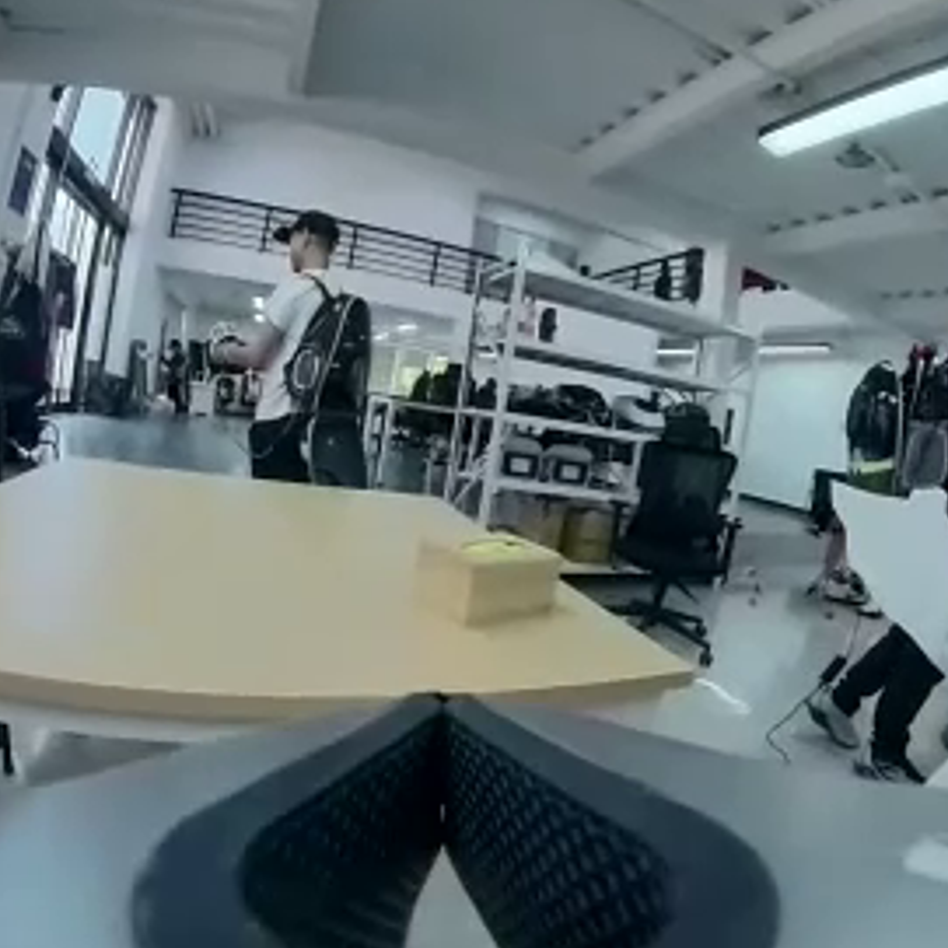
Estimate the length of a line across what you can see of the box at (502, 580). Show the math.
Physical span ≈ 17.4 cm
Opposite edges: (418, 580), (557, 580)
Span in the image = 557 − 418 = 139 px
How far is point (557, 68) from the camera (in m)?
2.224
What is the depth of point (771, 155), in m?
2.549
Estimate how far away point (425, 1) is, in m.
1.866
